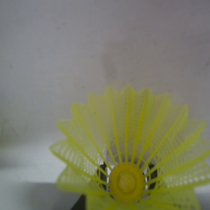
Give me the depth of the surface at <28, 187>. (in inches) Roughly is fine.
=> 6
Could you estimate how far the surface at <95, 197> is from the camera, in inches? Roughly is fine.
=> 3
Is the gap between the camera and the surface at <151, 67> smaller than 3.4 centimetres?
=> Nope.
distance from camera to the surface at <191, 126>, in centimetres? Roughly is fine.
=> 7
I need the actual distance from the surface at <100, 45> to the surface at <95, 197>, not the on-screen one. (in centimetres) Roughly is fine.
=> 8
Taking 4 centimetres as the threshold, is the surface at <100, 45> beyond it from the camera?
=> Yep.
